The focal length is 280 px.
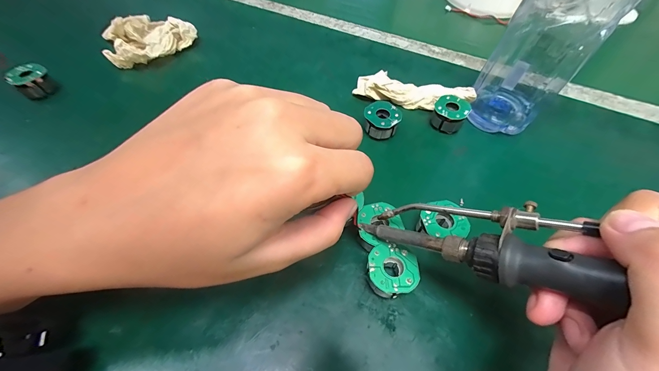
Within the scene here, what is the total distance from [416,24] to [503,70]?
30.81 inches

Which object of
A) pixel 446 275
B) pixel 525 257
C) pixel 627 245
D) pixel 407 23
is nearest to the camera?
pixel 627 245

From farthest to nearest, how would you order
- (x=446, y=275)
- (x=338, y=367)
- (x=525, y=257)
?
(x=446, y=275) → (x=338, y=367) → (x=525, y=257)

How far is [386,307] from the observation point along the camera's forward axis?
176mm

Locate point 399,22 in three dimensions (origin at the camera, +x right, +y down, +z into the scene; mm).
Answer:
(232, -542, 925)

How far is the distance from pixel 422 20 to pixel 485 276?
101.5cm

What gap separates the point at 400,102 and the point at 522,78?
0.388 ft

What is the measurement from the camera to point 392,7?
0.895 metres

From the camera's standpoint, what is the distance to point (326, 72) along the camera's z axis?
0.315m

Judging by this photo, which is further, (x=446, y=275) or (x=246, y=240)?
(x=446, y=275)

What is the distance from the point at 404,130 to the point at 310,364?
205 millimetres

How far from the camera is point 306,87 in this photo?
294 millimetres

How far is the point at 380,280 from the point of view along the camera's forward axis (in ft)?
0.538

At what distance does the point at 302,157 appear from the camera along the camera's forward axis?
3.51 inches

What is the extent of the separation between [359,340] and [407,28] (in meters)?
1.015

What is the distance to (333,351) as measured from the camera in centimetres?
16.2

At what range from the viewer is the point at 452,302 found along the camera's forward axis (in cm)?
17.9

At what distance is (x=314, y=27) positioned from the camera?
358 millimetres

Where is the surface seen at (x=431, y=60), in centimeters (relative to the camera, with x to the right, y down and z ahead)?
(11.9, -14.5, 32.4)

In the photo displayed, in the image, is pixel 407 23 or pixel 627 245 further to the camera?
pixel 407 23

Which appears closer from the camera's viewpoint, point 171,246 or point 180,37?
point 171,246

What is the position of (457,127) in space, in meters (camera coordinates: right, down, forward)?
(0.119, -0.054, 0.258)

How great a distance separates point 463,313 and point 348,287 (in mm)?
74
